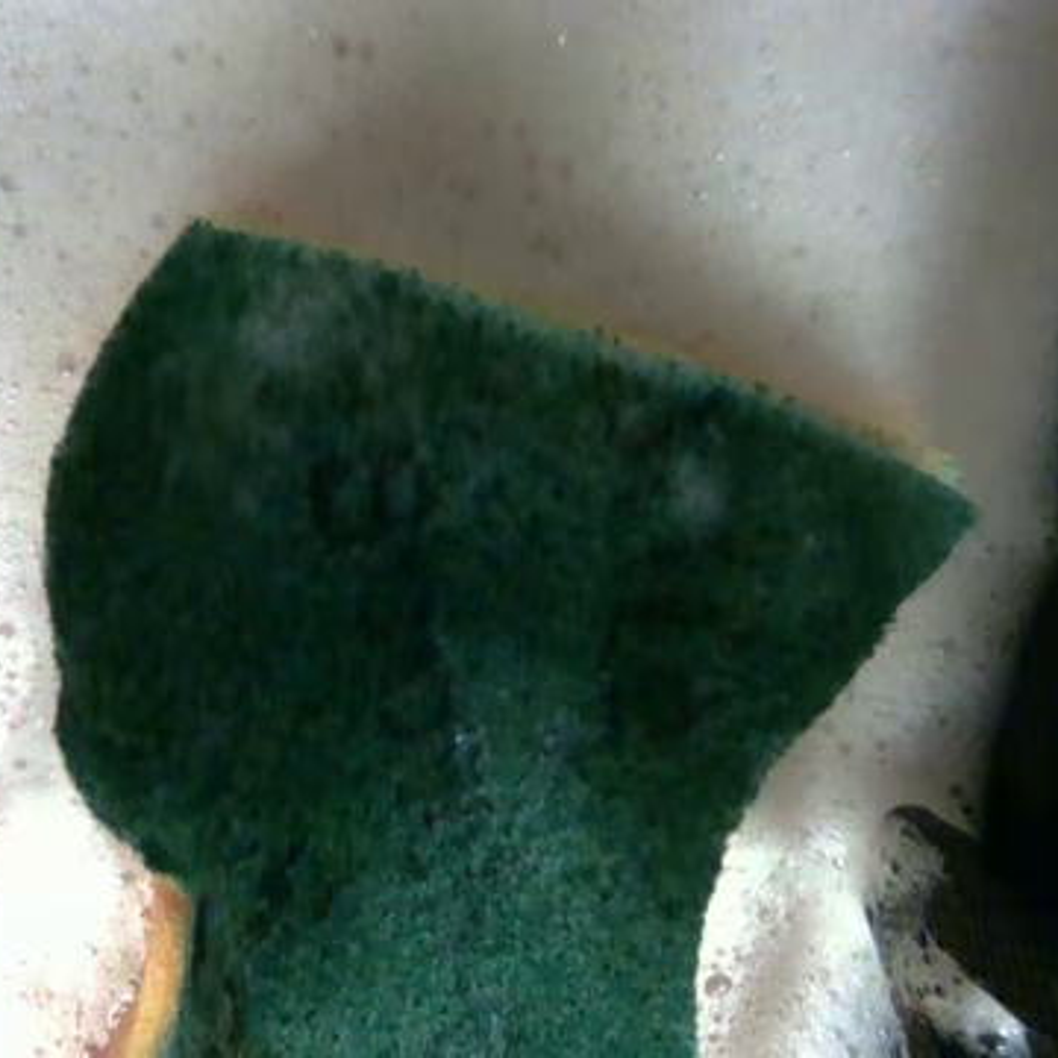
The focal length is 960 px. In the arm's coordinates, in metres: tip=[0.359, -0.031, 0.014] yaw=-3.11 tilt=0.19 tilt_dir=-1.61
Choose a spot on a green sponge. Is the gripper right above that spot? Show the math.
Green sponge: at (486, 677)
Spot straight below the gripper: (419, 869)
Error right in the picture ≈ 0.006 m
Error up in the picture ≈ 0.024 m
Picture right, in the arm's axes = (cos(yaw), sin(yaw)) = (cos(-3.11), sin(-3.11)) = (-1.000, -0.032)
Picture up, in the arm's axes = (-sin(yaw), cos(yaw)) = (0.032, -1.000)
Move = error right × picture right + error up × picture up = 0.006 × (-1.000, -0.032) + 0.024 × (0.032, -1.000) = (-0.005, -0.024) m
Target = tip + move = (0.359, -0.031) + (-0.005, -0.024) = (0.354, -0.055) m
Distance to move = √((-0.005)² + (-0.024)²) = 0.025 m
Lined up (within 0.02 m)? 0.025 ≥ 0.02, so no
